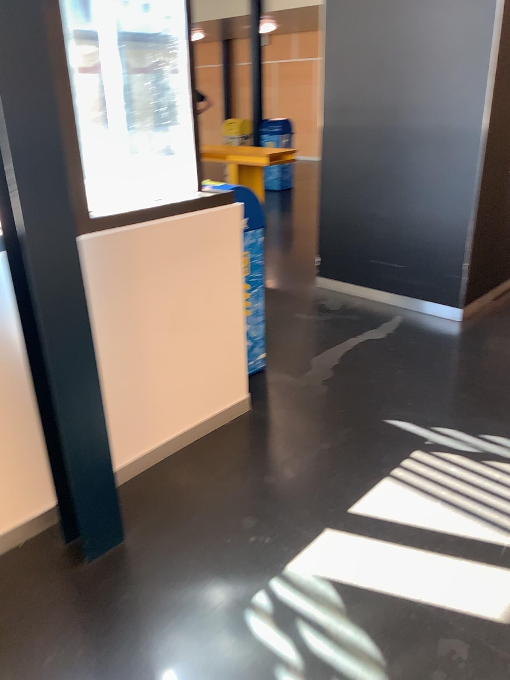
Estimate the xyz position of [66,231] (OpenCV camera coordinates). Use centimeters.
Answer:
(-56, -30, 168)

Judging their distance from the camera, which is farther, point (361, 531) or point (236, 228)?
point (236, 228)

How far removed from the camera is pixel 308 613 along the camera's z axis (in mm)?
1761

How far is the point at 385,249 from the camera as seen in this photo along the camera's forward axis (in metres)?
4.08

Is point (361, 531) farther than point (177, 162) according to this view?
No

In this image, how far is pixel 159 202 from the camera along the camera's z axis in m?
2.38

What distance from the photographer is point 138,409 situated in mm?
2391

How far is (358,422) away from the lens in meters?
2.78

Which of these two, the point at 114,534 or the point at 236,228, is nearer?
the point at 114,534

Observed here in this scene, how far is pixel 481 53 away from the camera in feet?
10.6

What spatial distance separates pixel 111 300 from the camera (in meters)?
2.16

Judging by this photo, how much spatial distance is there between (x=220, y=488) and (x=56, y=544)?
66 cm

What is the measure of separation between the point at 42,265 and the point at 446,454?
186cm

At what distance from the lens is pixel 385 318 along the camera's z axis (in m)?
3.96

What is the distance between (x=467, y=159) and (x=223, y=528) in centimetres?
267

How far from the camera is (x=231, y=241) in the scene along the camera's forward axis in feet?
8.67

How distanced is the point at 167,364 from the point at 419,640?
1409 mm

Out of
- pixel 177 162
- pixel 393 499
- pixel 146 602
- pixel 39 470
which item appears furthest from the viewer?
pixel 177 162

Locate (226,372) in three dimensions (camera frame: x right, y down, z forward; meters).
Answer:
(-0.14, 0.20, 2.81)

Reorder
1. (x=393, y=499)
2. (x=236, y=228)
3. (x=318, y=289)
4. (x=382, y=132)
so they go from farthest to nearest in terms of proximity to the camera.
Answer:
1. (x=318, y=289)
2. (x=382, y=132)
3. (x=236, y=228)
4. (x=393, y=499)

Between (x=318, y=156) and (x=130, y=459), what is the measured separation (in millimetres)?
2794

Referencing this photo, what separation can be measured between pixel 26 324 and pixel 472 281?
9.87 ft

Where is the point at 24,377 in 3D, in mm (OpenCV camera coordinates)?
(-769, 149, 1885)
